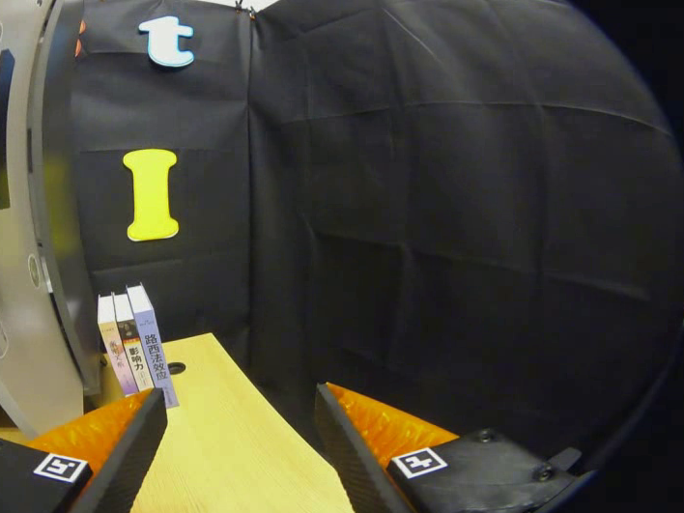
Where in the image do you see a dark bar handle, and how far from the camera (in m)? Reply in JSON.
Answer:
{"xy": [0, 127], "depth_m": 0.086}

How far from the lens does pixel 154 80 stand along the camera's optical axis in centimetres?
63.4

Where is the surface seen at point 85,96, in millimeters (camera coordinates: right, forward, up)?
(-607, 482, 494)

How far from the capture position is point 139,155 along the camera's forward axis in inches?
25.59

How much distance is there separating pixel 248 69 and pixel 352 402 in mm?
1174

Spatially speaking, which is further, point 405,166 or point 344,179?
point 344,179

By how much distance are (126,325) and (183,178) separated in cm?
56.3

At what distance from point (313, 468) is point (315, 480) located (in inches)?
1.18

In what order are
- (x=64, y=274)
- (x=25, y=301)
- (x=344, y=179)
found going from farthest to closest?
(x=344, y=179) > (x=64, y=274) > (x=25, y=301)

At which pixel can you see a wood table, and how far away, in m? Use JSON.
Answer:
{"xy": [235, 479], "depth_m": 0.335}

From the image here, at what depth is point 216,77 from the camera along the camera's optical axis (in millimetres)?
802

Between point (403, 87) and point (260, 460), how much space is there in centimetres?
89.3

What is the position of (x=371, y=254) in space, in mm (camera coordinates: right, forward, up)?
(76, 781, 5)

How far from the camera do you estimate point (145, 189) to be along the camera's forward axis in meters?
0.683

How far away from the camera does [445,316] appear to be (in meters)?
0.689

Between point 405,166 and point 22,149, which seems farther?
point 405,166

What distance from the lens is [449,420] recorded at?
0.697m

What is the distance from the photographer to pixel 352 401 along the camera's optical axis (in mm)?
125

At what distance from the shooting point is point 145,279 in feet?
2.380
